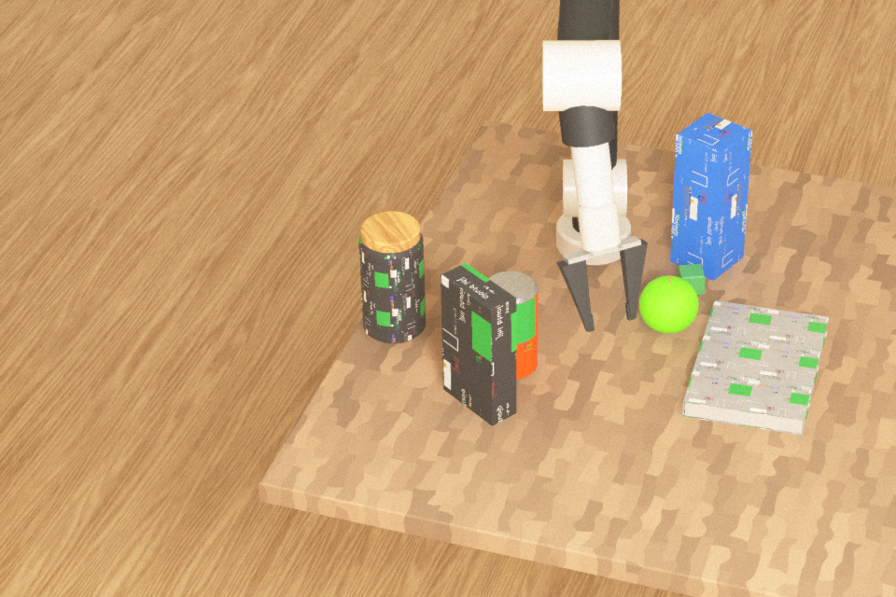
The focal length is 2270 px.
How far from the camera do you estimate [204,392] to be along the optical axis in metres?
4.028

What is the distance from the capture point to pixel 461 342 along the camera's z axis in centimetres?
265.5

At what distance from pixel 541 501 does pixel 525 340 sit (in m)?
0.230

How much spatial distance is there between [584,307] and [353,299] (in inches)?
71.40

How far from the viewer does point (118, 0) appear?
5205mm

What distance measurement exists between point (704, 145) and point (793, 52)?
222.3 centimetres

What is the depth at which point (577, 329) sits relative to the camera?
9.270 feet

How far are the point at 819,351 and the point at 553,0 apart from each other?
2542mm

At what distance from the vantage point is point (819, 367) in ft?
9.040

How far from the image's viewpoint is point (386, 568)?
365.0 centimetres

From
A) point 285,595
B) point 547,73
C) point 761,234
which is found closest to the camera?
point 547,73

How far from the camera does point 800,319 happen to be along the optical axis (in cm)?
279.6

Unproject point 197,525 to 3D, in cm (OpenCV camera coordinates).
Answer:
(-41.3, 37.5, 374.2)

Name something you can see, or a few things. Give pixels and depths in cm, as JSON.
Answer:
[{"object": "book", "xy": [756, 367], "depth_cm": 271.9}]

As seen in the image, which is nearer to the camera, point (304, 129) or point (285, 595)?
point (285, 595)

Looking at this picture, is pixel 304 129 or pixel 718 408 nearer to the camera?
pixel 718 408

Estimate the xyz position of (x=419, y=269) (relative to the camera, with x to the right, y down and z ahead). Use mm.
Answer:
(-35, -36, 2759)

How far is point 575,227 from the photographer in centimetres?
293.8
